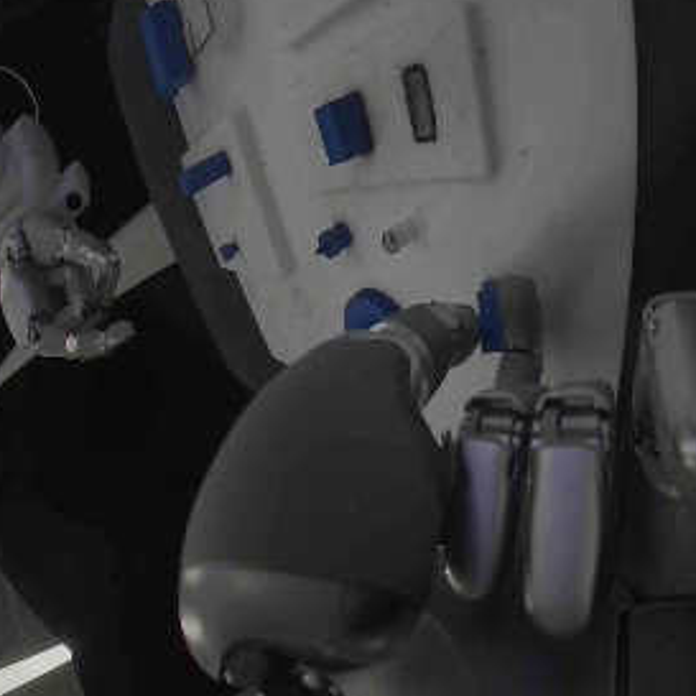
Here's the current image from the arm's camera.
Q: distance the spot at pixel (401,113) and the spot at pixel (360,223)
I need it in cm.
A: Approx. 7.1 cm.
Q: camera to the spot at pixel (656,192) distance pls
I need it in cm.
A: Approx. 7.5 cm.
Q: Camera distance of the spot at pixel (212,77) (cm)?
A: Approx. 23.9 cm.
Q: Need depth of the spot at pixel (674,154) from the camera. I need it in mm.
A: Approx. 66 mm.
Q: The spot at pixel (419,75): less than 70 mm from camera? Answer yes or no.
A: No.
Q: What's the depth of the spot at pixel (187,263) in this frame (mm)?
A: Approx. 617 mm.
